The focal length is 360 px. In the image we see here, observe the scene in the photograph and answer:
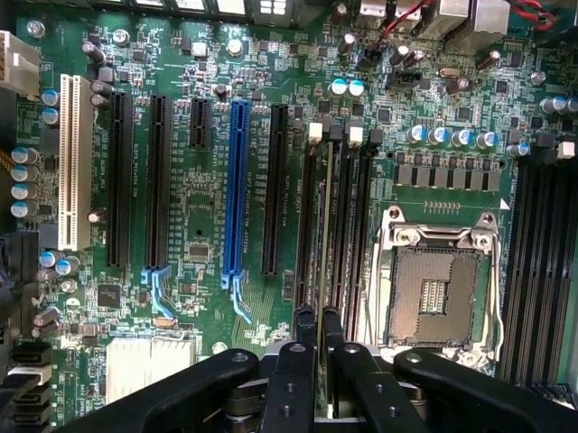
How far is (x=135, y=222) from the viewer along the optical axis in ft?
0.627

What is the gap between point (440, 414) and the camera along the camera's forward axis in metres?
0.095

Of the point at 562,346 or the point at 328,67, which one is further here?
the point at 562,346

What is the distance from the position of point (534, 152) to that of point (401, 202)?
8.3cm

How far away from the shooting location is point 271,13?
177mm

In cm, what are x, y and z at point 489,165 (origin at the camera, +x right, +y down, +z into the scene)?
(11.5, -3.2, 20.2)

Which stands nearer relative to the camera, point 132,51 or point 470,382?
point 470,382

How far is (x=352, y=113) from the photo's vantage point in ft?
0.637

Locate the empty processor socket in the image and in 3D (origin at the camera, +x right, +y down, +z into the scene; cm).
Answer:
(438, 288), at (8.7, 3.9, 20.5)

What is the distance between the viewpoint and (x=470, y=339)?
20.9 cm

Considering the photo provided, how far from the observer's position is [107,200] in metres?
0.184

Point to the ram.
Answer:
(321, 235)

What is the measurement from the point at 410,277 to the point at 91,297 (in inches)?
7.01

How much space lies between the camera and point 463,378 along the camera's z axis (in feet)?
0.302

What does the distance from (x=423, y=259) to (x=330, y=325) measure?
90mm

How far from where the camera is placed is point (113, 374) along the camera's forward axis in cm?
18.8

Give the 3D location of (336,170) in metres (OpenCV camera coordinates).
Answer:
(0.026, -0.027, 0.194)

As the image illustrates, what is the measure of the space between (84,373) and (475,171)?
9.71 inches

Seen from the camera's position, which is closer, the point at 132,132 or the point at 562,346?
the point at 132,132
